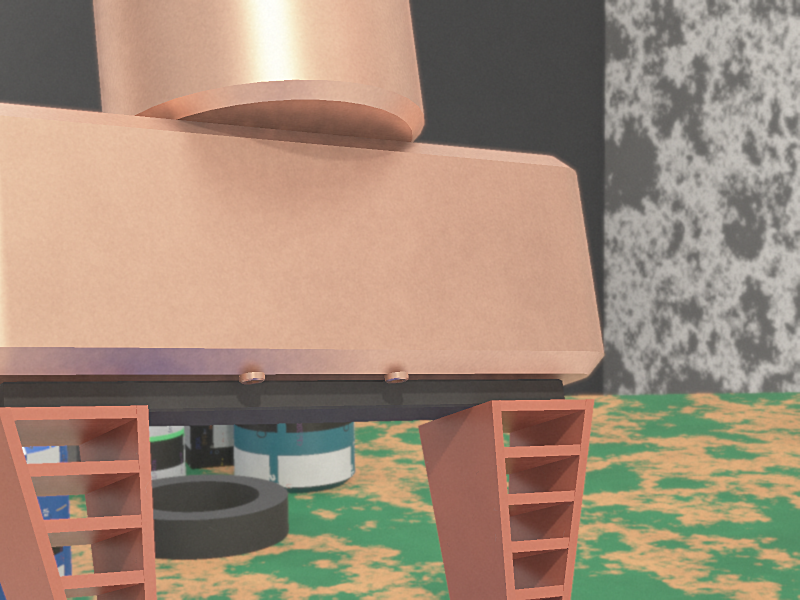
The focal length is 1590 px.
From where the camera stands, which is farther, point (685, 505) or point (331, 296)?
point (685, 505)

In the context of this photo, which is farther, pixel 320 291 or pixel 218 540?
pixel 218 540

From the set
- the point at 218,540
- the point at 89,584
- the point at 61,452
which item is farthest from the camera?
the point at 218,540

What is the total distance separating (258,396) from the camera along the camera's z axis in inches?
12.46

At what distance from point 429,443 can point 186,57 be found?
105 millimetres

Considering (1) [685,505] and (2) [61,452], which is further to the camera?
(1) [685,505]

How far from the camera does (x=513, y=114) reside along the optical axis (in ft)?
15.052

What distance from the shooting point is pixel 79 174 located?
29.7 cm

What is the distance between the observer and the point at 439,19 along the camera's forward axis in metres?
4.426

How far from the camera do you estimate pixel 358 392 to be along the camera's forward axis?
0.330m

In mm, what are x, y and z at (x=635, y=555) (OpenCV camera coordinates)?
(138, 150, 929)

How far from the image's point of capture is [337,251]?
1.064 ft

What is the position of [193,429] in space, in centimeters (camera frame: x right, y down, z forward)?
(-15.0, 9.4, 114.9)

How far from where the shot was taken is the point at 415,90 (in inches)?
13.18

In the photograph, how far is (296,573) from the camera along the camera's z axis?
0.902 m

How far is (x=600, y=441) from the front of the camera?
122.9 cm

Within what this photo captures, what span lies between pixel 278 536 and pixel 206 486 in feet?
0.262

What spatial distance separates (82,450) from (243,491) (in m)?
0.702

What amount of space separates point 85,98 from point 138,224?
3.732 m

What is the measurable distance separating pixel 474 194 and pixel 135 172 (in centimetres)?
8.1

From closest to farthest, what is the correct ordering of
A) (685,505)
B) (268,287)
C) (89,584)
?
(89,584) < (268,287) < (685,505)

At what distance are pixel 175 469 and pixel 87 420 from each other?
78.1 cm

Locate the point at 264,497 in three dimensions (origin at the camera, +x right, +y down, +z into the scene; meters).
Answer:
(-0.083, 0.122, 0.977)
